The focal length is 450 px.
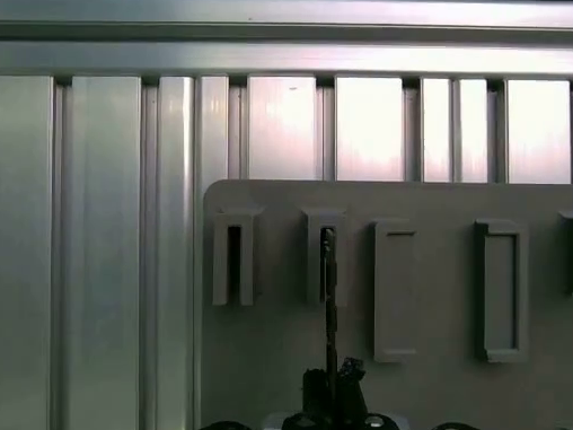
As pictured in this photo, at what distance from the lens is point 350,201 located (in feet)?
0.640

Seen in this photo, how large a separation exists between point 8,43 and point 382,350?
0.213m

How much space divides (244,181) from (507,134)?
0.401 ft

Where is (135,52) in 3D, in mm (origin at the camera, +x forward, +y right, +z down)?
(201, -68, -74)

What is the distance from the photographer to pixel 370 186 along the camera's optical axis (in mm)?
195

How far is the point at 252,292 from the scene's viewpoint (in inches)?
6.88

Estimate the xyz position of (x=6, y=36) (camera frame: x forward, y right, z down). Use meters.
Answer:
(0.204, -0.129, -0.082)

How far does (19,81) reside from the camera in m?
0.201

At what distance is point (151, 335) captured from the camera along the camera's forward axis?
203mm

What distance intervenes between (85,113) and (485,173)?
184mm

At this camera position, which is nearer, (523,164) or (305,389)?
(305,389)

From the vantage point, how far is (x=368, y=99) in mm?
202

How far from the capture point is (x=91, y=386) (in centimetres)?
20.3

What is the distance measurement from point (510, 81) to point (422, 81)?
41 mm

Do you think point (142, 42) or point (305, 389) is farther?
point (142, 42)

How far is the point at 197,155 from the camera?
0.203 metres

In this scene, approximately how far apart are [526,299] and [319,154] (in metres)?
0.108

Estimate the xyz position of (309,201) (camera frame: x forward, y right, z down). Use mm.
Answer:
(195, 10, -6)

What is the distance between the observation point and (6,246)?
0.202m

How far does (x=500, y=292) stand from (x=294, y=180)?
0.100 metres

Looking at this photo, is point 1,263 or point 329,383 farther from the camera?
point 1,263
